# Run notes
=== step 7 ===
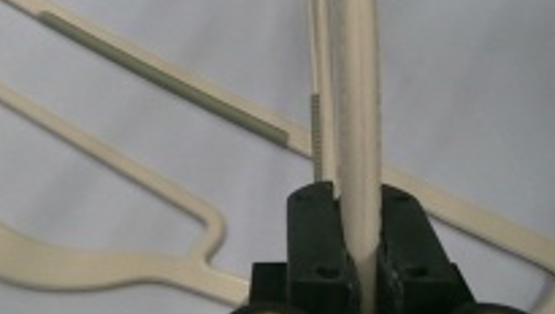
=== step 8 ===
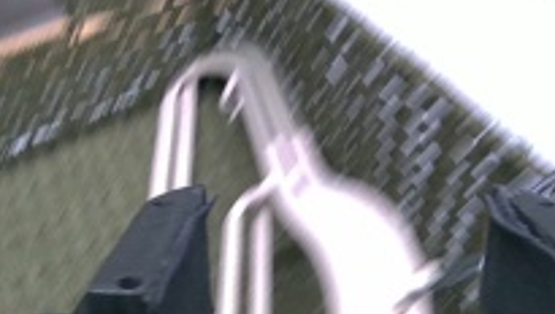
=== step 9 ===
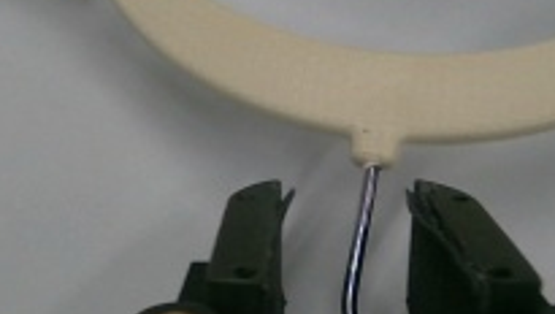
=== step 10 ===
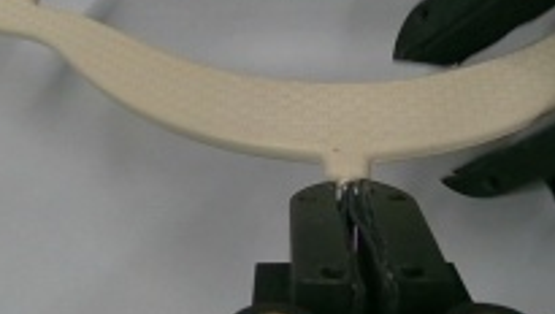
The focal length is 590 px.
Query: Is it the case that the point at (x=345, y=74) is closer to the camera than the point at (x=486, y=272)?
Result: nope
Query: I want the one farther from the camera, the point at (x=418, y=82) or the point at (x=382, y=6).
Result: point at (x=382, y=6)
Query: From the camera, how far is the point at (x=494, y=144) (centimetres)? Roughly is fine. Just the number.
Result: 15
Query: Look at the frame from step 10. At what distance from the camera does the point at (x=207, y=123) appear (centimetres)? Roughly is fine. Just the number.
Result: 10
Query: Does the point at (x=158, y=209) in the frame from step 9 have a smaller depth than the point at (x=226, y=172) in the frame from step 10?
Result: yep
